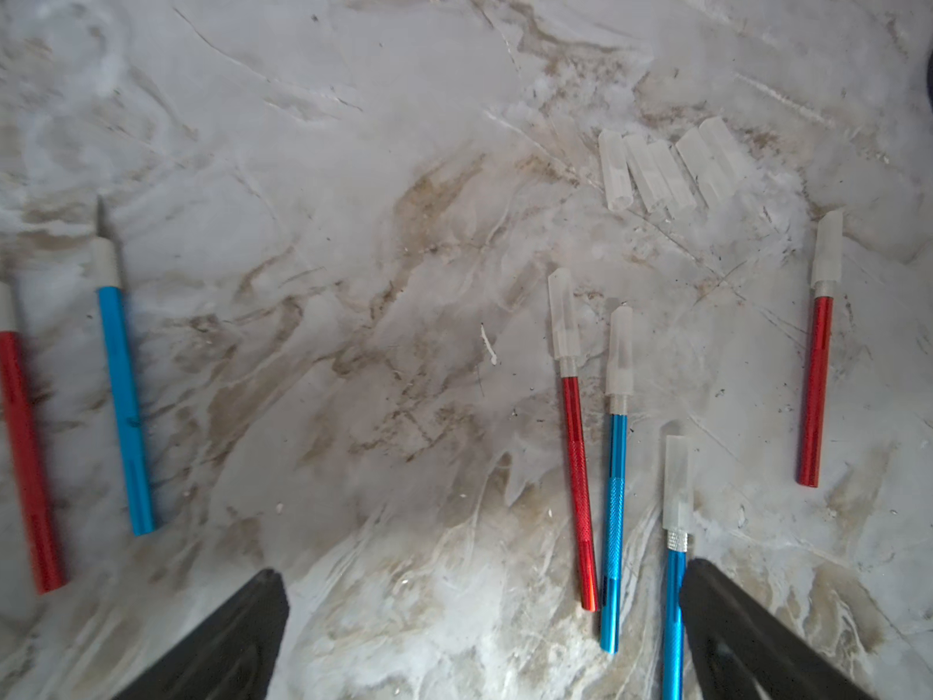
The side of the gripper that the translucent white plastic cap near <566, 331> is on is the right.
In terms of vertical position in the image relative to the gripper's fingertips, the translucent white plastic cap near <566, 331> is further up.
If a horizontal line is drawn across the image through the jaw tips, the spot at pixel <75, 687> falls below it.
